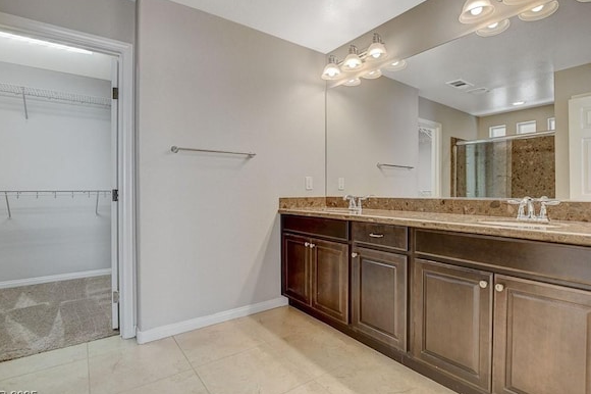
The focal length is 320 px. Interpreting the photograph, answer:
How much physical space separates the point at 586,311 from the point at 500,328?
32 cm

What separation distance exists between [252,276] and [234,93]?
4.81ft

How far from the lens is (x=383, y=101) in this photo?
2.64m

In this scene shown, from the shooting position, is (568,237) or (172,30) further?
(172,30)

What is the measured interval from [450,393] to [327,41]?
2.67 m

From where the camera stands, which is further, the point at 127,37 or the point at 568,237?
the point at 127,37

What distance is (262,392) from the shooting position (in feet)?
5.31

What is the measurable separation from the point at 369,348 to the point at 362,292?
0.36 m

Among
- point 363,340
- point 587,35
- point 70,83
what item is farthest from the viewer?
point 70,83

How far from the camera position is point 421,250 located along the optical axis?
5.41 ft

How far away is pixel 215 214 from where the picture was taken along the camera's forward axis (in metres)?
2.43

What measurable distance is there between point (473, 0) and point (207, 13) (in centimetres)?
178

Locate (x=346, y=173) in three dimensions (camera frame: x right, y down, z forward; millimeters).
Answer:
(483, -225, 2945)

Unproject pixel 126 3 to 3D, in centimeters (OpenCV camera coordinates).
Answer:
(-115, -132, 218)

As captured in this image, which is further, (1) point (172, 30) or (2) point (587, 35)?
(1) point (172, 30)

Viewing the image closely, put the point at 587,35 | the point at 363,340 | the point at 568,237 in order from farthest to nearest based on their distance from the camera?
the point at 363,340
the point at 587,35
the point at 568,237

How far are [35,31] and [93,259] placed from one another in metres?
2.69

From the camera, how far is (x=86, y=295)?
3094 mm

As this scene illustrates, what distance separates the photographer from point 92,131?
378 centimetres

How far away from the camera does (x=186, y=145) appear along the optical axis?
2286 millimetres

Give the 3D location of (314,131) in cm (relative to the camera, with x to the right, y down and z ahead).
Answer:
(18, -61, 294)

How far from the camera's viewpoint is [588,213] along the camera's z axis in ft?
5.05

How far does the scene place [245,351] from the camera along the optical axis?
2019mm
